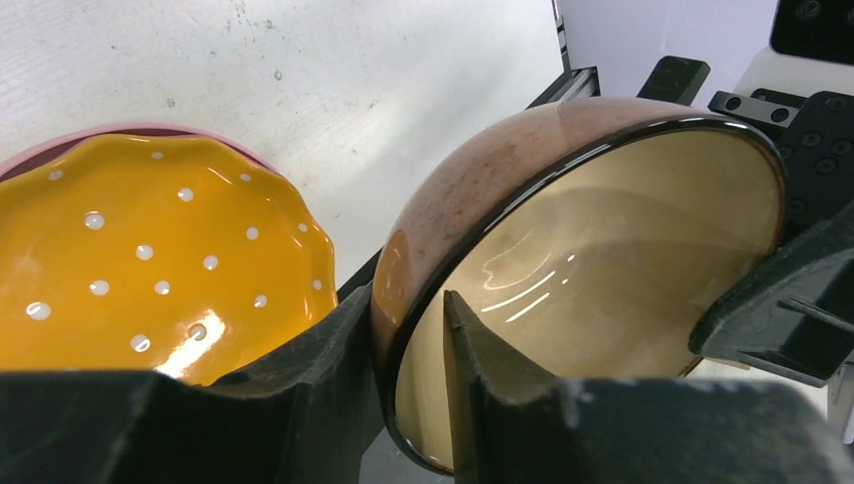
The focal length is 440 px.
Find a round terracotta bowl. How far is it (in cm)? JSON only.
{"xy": [594, 217], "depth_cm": 16.3}
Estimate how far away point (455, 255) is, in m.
0.10
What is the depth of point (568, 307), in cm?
17.5
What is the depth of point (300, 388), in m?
0.06
